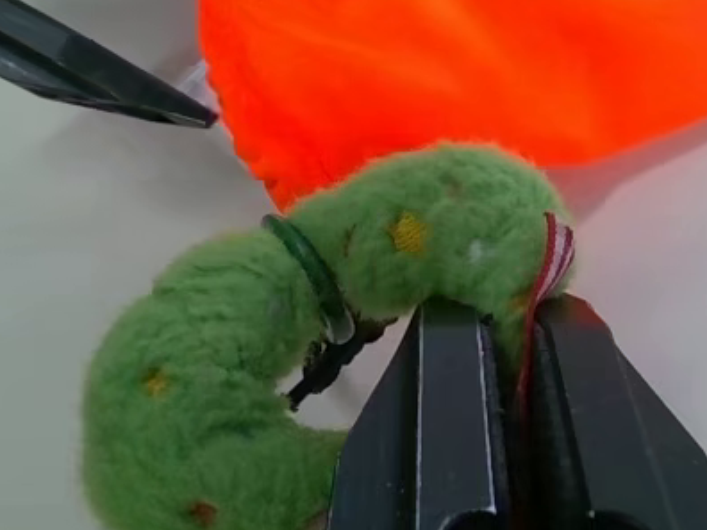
1. Could you estimate how far the point at (509, 240) is from the camera? A rough figure will do.
~0.08 metres
2. Could you estimate how far the point at (393, 193) is from the camera? A rough figure will do.
~0.09 metres
3. Could you estimate how far the point at (104, 102) is from the camera? A rough figure will do.
~0.16 metres
4. Could you estimate how far the point at (347, 325) is from the camera? A rough figure will do.
~0.10 metres
5. Could you estimate how far the point at (597, 432) is from the camera? A rough figure will do.
~0.06 metres
6. Could you estimate how far the point at (241, 281) is from the camera? A rough figure will do.
~0.10 metres
7. what is distance of the point at (361, 190) to the camera
A rough figure will do.
~0.10 metres
